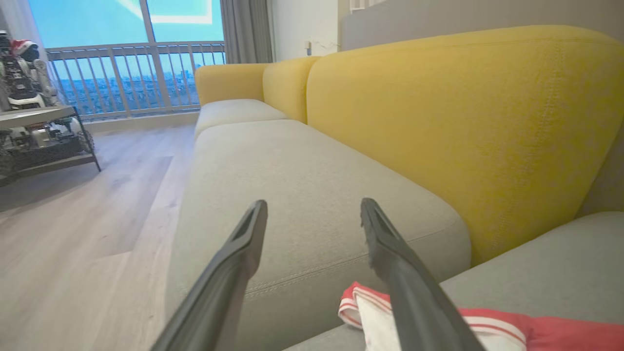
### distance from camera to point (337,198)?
The camera sees point (337,198) at a depth of 0.478 meters.

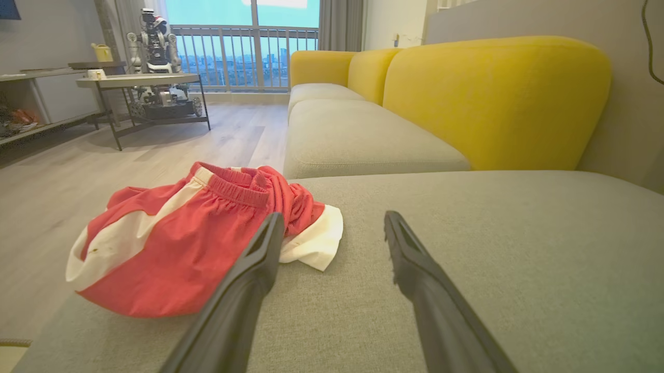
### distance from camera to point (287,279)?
The camera sees point (287,279) at a depth of 0.270 meters.

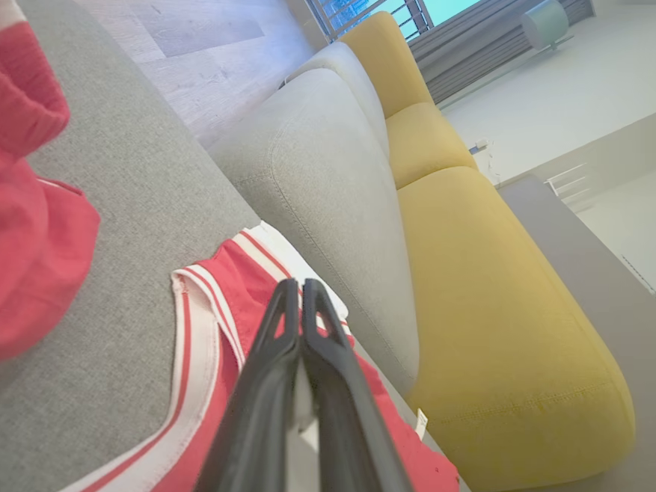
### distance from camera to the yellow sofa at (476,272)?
The camera sees the yellow sofa at (476,272) at a depth of 0.975 meters.

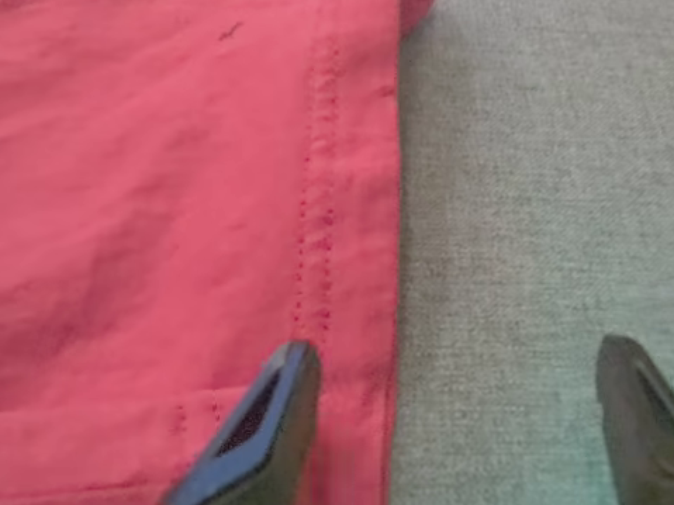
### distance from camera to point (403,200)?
The camera sees point (403,200) at a depth of 0.137 meters.

